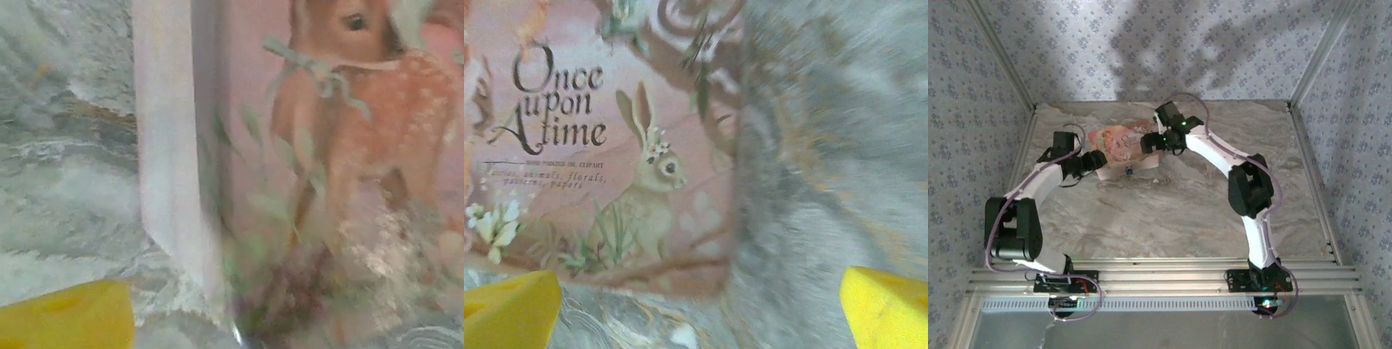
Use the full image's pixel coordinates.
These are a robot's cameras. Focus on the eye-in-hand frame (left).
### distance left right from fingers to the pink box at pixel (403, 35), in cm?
2.0 centimetres right.

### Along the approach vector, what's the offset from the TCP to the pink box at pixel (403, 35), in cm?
Something like 4.0 centimetres.

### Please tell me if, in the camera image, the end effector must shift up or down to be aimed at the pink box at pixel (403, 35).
Up from the camera's view.

